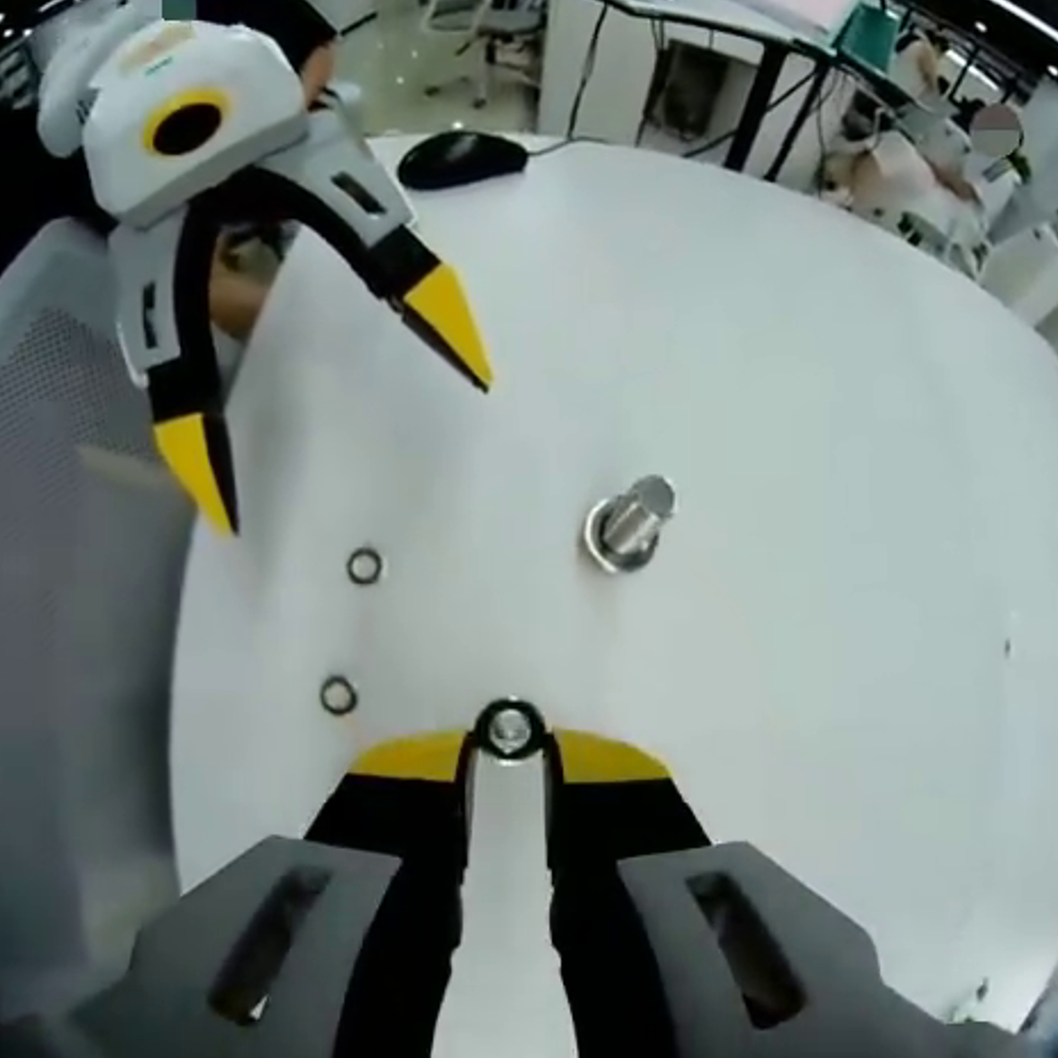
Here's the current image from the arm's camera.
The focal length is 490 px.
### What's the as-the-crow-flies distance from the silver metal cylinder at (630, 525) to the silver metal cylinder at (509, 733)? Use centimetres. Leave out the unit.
9.6

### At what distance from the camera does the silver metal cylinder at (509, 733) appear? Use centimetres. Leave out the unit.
12.7

